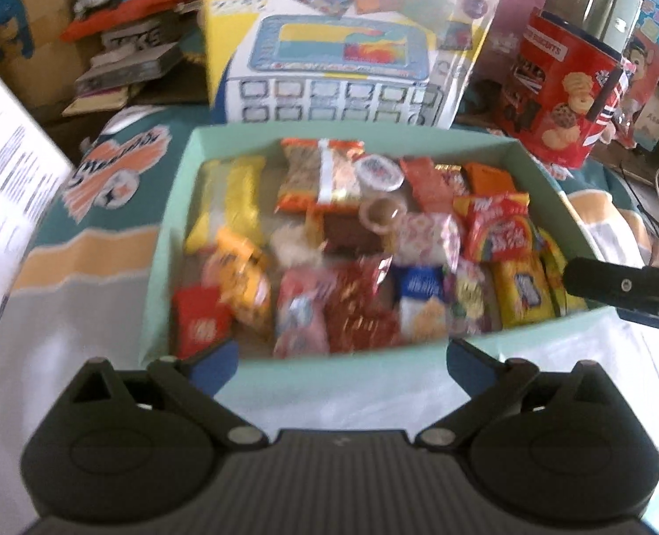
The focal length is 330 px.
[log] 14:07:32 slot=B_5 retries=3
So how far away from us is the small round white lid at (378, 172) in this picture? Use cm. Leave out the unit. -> 30.1
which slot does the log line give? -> B_5
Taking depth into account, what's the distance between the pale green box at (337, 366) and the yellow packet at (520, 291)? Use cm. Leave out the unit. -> 17.5
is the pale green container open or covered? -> open
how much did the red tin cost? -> can't tell from the photo
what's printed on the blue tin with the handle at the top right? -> the tin at the top right is red, not blue, and it has pictures of round snacks on it.
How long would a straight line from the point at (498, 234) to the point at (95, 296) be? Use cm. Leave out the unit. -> 36.5
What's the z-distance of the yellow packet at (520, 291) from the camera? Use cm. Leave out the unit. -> 24.6
